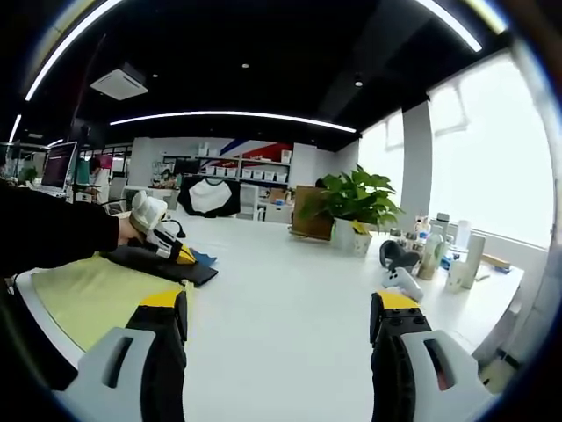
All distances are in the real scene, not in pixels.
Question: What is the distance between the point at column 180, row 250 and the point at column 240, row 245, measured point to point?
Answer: About 28.4 cm apart.

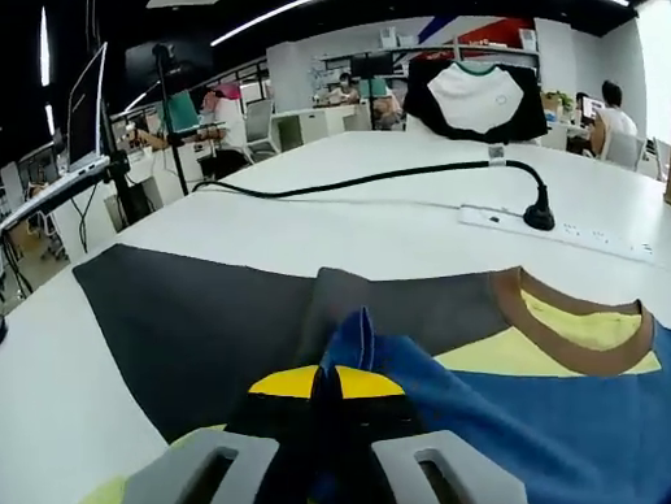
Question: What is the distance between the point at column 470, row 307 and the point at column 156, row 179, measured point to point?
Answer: About 202.1 cm apart.

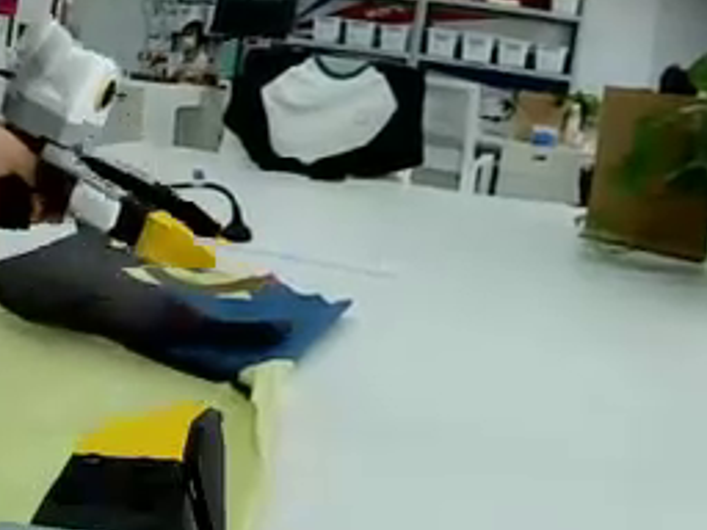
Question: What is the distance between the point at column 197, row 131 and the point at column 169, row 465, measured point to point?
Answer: About 431.1 cm apart.

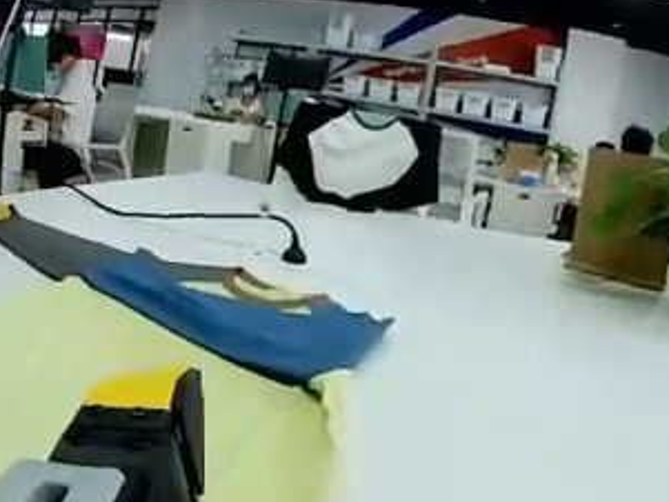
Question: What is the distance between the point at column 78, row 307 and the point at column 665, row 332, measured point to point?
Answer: About 72.3 cm apart.

